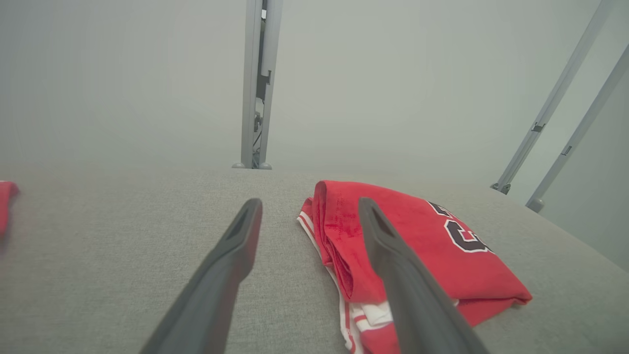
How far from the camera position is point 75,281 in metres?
0.179

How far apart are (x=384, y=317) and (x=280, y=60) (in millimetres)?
611

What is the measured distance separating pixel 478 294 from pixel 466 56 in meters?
0.756

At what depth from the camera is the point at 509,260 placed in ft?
1.031

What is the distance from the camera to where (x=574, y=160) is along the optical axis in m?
0.766

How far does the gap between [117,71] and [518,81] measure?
1164 mm

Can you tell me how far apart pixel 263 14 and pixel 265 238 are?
0.552m

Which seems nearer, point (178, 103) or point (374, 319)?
point (374, 319)

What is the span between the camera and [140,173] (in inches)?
13.20

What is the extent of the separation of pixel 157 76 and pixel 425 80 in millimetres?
719

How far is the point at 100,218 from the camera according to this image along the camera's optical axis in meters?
0.241

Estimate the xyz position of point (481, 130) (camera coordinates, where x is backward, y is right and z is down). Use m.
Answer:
(-0.847, 0.597, -0.213)

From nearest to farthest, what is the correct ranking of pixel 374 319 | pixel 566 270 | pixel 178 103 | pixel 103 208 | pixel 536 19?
1. pixel 374 319
2. pixel 103 208
3. pixel 566 270
4. pixel 178 103
5. pixel 536 19

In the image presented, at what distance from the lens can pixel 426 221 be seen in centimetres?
26.0

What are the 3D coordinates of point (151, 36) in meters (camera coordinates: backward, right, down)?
(-0.500, -0.356, -0.333)

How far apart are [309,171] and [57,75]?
0.648 m

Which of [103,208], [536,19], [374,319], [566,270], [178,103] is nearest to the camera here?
[374,319]

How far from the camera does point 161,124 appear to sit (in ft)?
1.936

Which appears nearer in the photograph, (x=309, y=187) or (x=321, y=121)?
(x=309, y=187)

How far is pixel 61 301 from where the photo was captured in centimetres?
16.4

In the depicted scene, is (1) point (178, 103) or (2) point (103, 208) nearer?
(2) point (103, 208)

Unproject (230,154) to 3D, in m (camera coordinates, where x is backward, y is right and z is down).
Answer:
(-0.673, -0.239, -0.098)

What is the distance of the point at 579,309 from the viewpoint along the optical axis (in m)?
0.260
